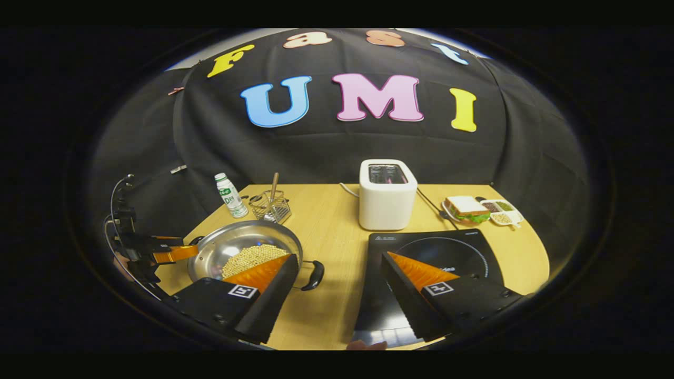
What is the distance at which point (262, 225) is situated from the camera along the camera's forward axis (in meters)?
0.360

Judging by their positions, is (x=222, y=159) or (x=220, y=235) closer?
(x=220, y=235)

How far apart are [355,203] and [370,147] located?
30.3cm

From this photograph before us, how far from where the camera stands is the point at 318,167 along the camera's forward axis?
2.424ft

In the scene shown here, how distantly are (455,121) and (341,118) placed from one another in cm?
54.6

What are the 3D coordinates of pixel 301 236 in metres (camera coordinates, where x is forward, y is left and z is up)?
(0.418, 0.096, -0.106)

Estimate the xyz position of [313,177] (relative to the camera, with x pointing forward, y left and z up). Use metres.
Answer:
(0.778, 0.118, 0.137)

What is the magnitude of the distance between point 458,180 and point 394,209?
637mm

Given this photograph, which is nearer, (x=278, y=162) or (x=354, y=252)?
(x=354, y=252)

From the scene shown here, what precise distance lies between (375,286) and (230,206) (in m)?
0.523

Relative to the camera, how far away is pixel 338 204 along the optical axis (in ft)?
1.790

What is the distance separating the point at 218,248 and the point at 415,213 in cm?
55.9

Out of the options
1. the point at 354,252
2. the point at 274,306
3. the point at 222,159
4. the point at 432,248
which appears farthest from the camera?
the point at 222,159

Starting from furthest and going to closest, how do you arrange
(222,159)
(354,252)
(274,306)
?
(222,159)
(354,252)
(274,306)

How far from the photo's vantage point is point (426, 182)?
699 mm

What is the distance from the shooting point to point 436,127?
0.515 m

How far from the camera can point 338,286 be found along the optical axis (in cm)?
26.8

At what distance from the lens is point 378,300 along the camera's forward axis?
0.605 ft

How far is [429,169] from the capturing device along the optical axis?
0.653 m

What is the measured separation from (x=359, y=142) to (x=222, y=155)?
73.8cm

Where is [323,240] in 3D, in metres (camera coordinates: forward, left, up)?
(0.396, 0.035, -0.112)

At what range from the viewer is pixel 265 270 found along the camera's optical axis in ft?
0.348

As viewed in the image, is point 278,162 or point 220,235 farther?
point 278,162
